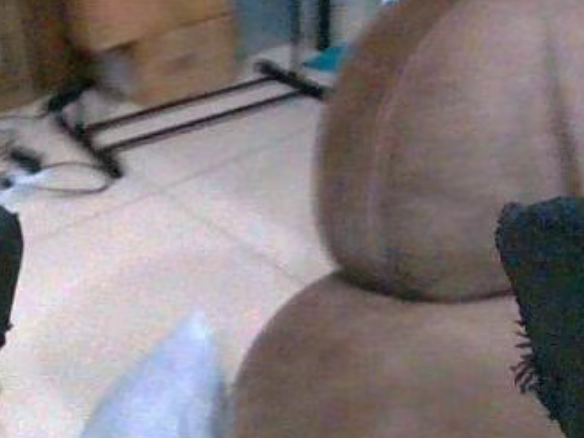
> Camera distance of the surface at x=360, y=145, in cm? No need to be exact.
Estimated at 62 centimeters.
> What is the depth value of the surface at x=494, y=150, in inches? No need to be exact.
Roughly 25 inches.
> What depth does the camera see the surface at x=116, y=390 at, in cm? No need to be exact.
I'd estimate 64 centimeters.
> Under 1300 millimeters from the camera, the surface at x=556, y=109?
Yes.
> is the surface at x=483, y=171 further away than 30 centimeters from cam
Yes.
